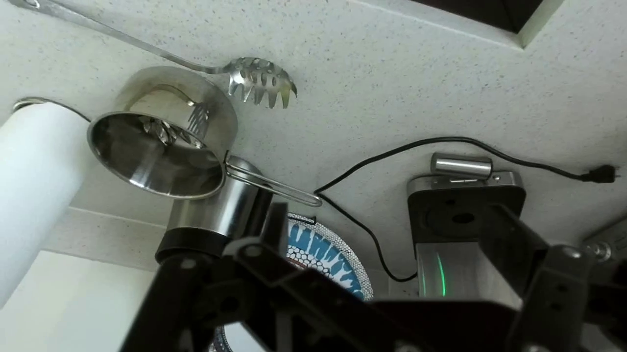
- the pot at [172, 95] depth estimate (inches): 16
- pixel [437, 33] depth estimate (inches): 15
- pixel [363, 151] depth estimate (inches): 21
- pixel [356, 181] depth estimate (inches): 24
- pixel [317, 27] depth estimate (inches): 16
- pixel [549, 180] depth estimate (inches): 22
